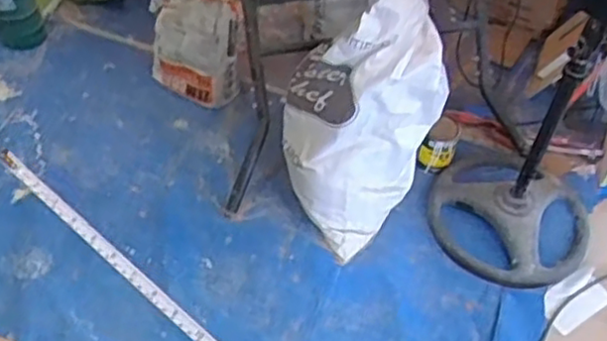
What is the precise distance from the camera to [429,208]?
5.900ft

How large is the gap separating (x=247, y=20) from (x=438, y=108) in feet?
1.805

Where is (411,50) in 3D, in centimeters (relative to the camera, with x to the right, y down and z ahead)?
(22.1, -24.7, 142.8)

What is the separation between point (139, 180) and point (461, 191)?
2.815ft

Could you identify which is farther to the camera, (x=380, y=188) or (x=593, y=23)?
(x=380, y=188)

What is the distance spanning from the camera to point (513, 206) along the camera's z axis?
5.705 feet

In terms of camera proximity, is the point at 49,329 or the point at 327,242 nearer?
the point at 49,329

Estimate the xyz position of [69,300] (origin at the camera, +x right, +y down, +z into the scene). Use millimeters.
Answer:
(-532, 298, 1610)

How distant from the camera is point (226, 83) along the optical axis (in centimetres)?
203.3

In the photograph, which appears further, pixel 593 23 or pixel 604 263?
pixel 604 263

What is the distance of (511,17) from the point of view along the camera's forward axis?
2.339 meters

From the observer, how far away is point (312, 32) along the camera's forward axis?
2145 millimetres

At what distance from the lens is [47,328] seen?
156.6cm

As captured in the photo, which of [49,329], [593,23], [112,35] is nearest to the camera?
[593,23]

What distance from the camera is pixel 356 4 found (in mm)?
2068

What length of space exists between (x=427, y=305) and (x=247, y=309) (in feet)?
1.399

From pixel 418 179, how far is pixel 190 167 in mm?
618

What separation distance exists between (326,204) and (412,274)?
26.9 cm

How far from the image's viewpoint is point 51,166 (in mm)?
1863

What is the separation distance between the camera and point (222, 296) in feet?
5.309

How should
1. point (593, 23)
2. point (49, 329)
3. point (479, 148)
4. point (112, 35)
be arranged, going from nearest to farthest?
point (593, 23), point (49, 329), point (479, 148), point (112, 35)

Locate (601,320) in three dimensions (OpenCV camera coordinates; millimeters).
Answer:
(729, 367, 1678)

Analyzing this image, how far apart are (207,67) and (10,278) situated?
77.0 centimetres
